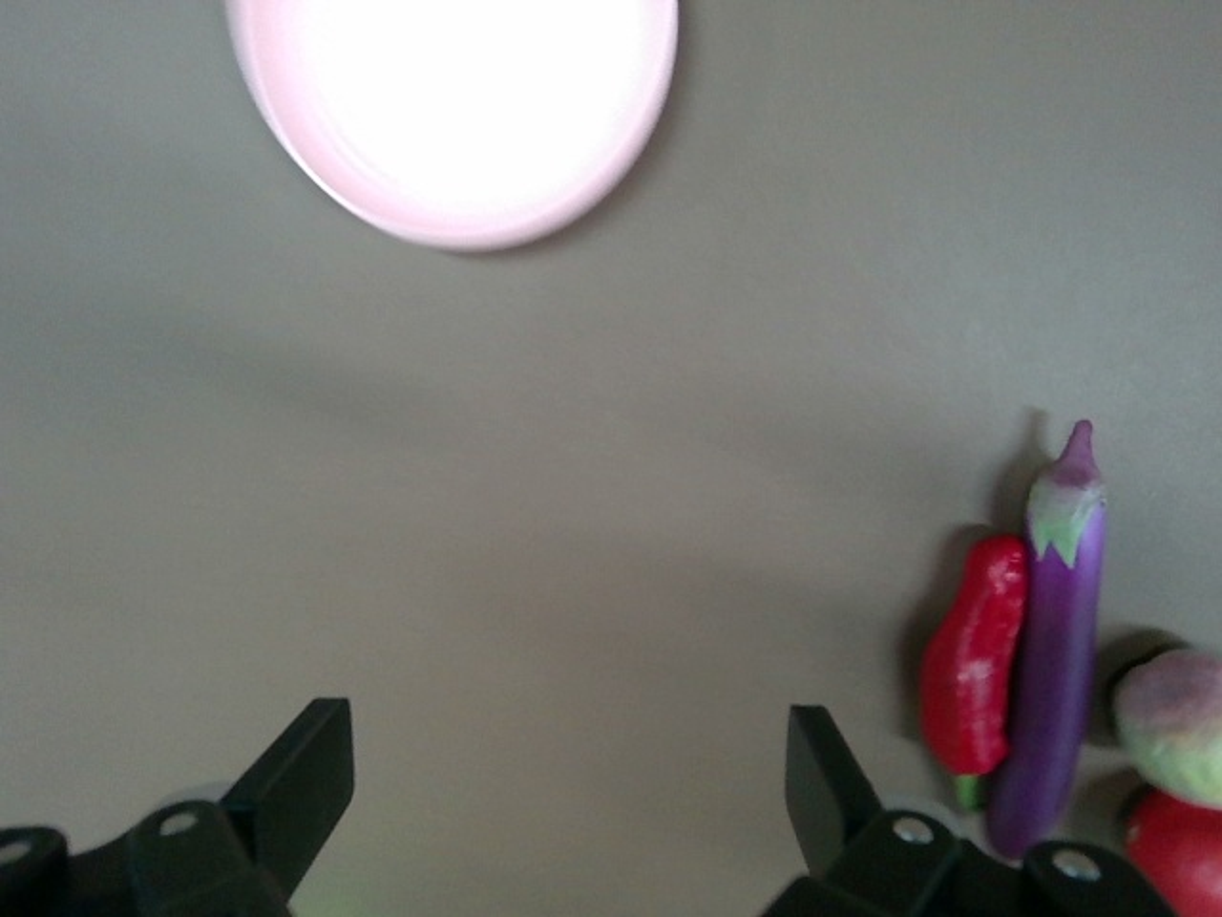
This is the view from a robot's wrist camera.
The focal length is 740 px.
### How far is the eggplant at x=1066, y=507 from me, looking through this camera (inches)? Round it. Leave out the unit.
14

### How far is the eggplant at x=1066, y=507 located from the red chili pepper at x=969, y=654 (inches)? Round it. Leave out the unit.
4

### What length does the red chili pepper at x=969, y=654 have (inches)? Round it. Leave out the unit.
5

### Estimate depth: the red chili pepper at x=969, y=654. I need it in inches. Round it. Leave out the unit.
15

